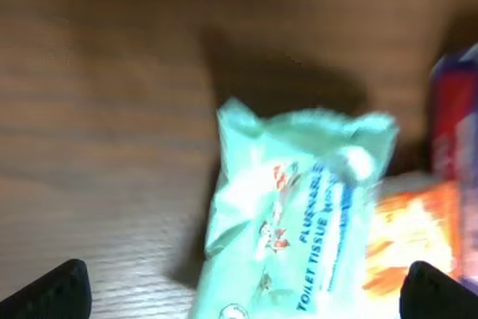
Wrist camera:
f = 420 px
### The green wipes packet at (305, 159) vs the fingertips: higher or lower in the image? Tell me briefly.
The green wipes packet at (305, 159) is higher in the image.

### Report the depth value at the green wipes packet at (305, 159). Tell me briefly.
The green wipes packet at (305, 159) sits about 0.155 meters away.

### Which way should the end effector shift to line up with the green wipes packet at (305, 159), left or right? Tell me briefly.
Confirmed: right.

